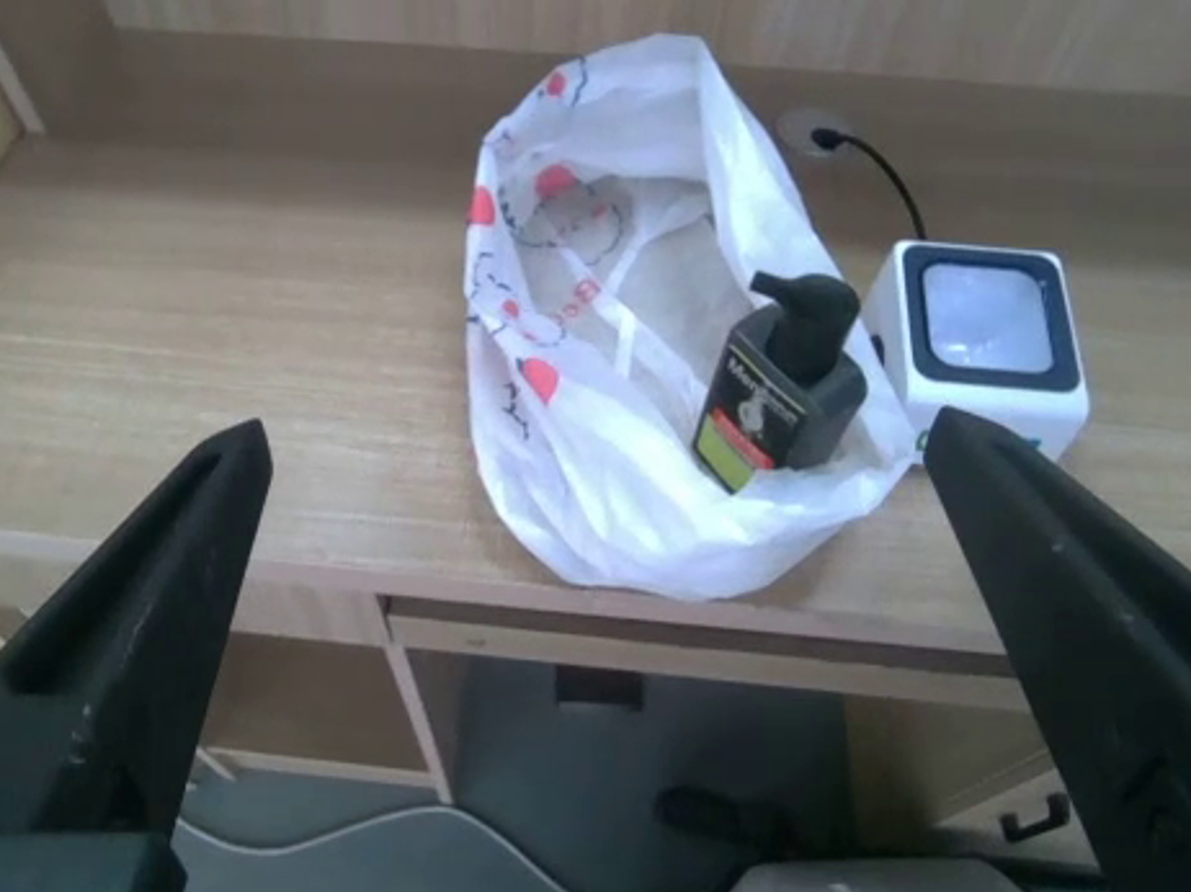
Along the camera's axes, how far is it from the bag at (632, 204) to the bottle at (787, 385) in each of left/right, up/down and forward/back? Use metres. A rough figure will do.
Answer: right 0.04 m / down 0.14 m / back 0.19 m
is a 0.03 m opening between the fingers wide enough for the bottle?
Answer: no
